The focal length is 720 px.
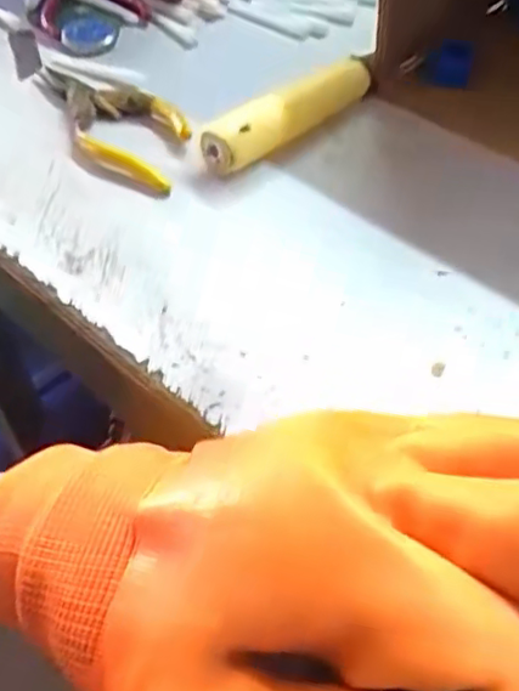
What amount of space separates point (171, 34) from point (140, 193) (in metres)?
0.207

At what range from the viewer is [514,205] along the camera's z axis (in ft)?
1.299

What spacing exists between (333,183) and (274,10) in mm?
221

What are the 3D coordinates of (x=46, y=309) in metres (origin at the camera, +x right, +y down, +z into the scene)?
(-0.105, -0.018, 0.353)

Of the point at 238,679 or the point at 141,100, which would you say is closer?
the point at 238,679

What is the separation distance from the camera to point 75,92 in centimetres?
45.7

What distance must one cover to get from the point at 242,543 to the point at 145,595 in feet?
0.090

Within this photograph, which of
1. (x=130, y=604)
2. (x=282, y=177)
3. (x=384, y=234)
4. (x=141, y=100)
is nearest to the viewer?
(x=130, y=604)

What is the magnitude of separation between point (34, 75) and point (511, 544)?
18.13 inches

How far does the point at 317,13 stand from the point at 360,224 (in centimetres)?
26.2

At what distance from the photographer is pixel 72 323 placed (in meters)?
0.332

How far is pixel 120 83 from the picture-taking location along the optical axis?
472mm

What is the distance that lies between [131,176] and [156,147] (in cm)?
3.8

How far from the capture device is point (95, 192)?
1.299 ft

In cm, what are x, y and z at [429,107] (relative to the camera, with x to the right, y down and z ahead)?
(10.4, -14.6, 43.8)

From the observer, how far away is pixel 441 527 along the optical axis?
157mm

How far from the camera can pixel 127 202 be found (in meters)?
0.389

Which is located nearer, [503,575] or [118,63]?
[503,575]

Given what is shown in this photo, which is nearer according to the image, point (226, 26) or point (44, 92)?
point (44, 92)

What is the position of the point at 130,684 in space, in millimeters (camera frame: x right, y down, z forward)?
(-28, 74, 159)

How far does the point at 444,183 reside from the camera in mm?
412

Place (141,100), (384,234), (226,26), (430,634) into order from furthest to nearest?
(226,26) → (141,100) → (384,234) → (430,634)

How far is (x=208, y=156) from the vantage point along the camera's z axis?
0.396 meters
